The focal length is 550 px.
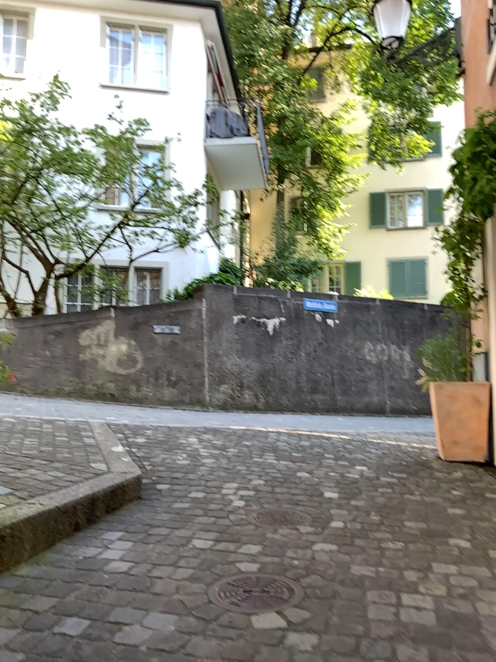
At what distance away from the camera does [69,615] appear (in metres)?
1.59

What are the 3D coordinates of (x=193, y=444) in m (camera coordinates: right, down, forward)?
(-0.43, 0.90, 4.28)

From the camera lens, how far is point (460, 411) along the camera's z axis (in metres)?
4.35

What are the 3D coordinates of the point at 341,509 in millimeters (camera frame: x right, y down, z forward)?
(447, 877, 2674)

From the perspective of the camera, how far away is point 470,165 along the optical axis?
3840 millimetres

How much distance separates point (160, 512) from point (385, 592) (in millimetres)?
1205

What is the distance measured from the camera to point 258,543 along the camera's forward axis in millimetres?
2193

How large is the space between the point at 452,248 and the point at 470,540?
2.90m

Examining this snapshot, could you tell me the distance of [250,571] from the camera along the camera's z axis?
1.91m

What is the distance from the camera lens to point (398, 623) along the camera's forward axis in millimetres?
1533

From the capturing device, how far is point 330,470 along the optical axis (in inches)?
139

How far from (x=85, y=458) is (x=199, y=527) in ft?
3.31

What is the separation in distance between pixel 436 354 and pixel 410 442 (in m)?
0.84

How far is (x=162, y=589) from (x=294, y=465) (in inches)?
78.0

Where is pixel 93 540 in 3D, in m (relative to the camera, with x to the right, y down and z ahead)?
(-0.63, 0.85, 2.22)

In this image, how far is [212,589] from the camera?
176 cm

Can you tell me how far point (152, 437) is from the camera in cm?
448
